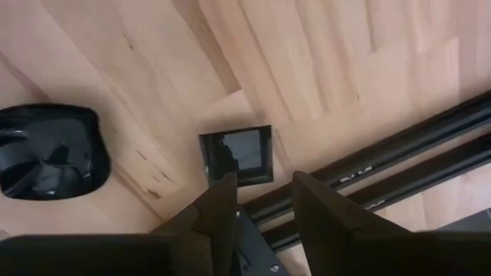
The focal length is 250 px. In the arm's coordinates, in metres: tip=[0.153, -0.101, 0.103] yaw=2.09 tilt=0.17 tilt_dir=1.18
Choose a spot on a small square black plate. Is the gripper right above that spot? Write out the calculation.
Small square black plate: pixel (235, 149)
Where the gripper would land: (242, 97)
Offset right in the picture ≈ -0.007 m
Offset up in the picture ≈ -0.044 m
Picture right, in the arm's axes = (cos(yaw), sin(yaw)) = (cos(2.09), sin(2.09)) = (-0.496, 0.868)
Picture up, in the arm's axes = (-sin(yaw), cos(yaw)) = (-0.868, -0.496)
Move = offset right × picture right + offset up × picture up = -0.007 × (-0.496, 0.868) + (-0.044) × (-0.868, -0.496) = (0.042, 0.016) m
Target = tip + move = (0.153, -0.101) + (0.042, 0.016) = (0.195, -0.085) m
Length of the move = √(0.042² + 0.016²) = 0.045 m
Lined up (within 0.02 m)? 0.045 ≥ 0.02, so no
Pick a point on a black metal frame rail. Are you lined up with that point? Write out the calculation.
Black metal frame rail: pixel (468, 116)
Where the gripper would land: (242, 97)
Offset right in the picture ≈ 0.215 m
Offset up in the picture ≈ -0.021 m
Picture right, in the arm's axes = (cos(yaw), sin(yaw)) = (cos(2.09), sin(2.09)) = (-0.496, 0.868)
Picture up, in the arm's axes = (-sin(yaw), cos(yaw)) = (-0.868, -0.496)
Move = offset right × picture right + offset up × picture up = 0.215 × (-0.496, 0.868) + (-0.021) × (-0.868, -0.496) = (-0.088, 0.197) m
Target = tip + move = (0.153, -0.101) + (-0.088, 0.197) = (0.065, 0.096) m
Length of the move = √((-0.088)² + 0.197²) = 0.216 m
Lined up (within 0.02 m)? 0.216 ≥ 0.02, so no
